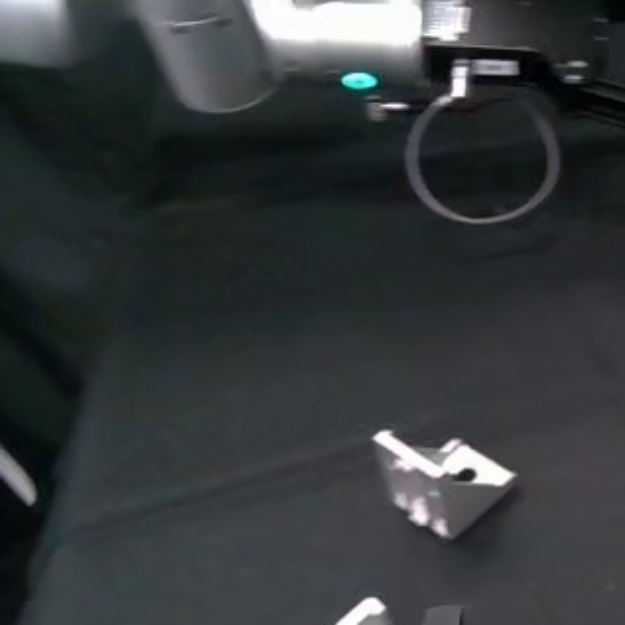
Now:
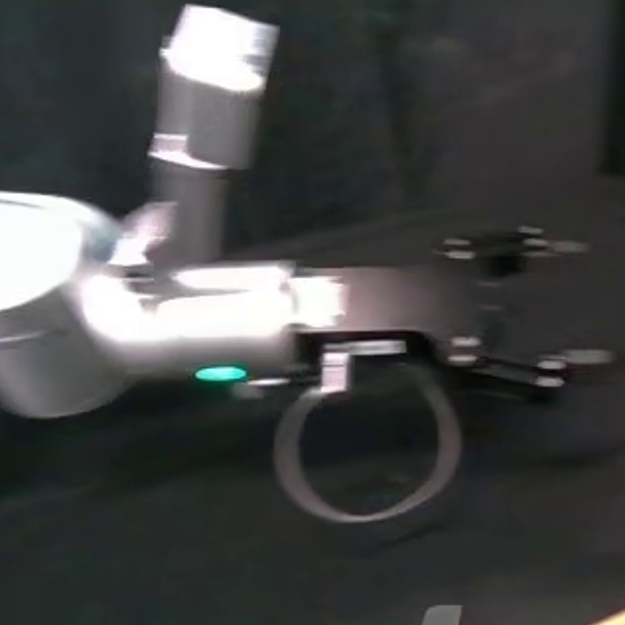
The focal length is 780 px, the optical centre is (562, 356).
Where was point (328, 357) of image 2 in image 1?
[453, 71]
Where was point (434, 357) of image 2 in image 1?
[548, 76]
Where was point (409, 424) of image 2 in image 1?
[513, 173]
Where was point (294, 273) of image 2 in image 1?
out of view
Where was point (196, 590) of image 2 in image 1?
[330, 275]
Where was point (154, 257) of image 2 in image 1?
out of view
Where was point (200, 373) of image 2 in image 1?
[343, 79]
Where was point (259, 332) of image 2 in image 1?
[395, 41]
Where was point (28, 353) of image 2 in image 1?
[198, 40]
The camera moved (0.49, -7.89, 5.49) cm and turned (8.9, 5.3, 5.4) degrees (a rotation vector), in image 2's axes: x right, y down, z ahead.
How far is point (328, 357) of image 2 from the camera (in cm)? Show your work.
In image 1: (453, 71)
Lens distortion: small
Without the rotation = (453, 71) rotated by (-8.9, -5.3, -5.4) degrees = (364, 212)
Shift in y = 212 - 357 = -145 px
Pixels from centre = 212 - 356 = -144 px
Depth = (focal length × move down - pixels from centre × move ahead) / shift = (780 × (-7.89) - (-144) × 5.49) / (-145) = (-6154.2 - (-790.56)) / (-145) = -5363.64 / (-145) = 37.0 cm
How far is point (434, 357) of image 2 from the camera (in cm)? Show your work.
In image 1: (548, 76)
Lens distortion: small
Without the rotation = (548, 76) rotated by (-8.9, -5.3, -5.4) degrees = (458, 211)
Shift in y = 211 - 357 = -146 px
Pixels from centre = 211 - 356 = -145 px
Depth = (focal length × move down - pixels from centre × move ahead) / shift = (780 × (-7.89) - (-145) × 5.49) / (-146) = (-6154.2 - (-796.05)) / (-146) = -5358.15 / (-146) = 36.7 cm
